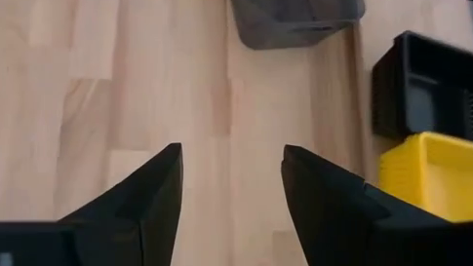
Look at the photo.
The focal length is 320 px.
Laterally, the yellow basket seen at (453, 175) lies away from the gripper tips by 27.1 cm right.
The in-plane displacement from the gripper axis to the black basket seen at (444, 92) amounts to 29.3 cm right and 7.6 cm down.
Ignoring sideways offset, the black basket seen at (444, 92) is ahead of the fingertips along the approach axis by 28.5 cm.
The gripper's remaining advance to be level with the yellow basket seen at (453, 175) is 21.1 cm.
